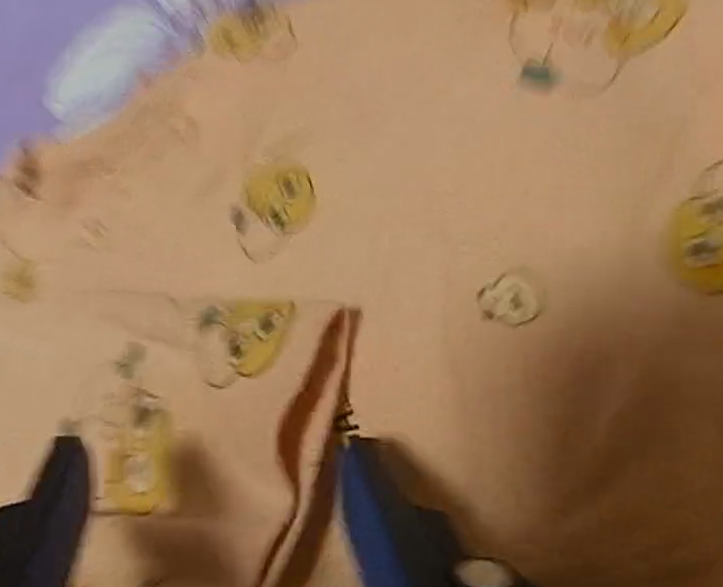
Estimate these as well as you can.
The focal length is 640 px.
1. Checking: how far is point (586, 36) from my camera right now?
14.2 cm
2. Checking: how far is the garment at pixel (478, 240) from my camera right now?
13.4 cm
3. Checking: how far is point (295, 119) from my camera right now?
17.8 cm
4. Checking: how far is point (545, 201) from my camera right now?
13.1 cm
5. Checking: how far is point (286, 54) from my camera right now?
19.0 cm
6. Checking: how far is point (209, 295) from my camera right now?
16.2 cm
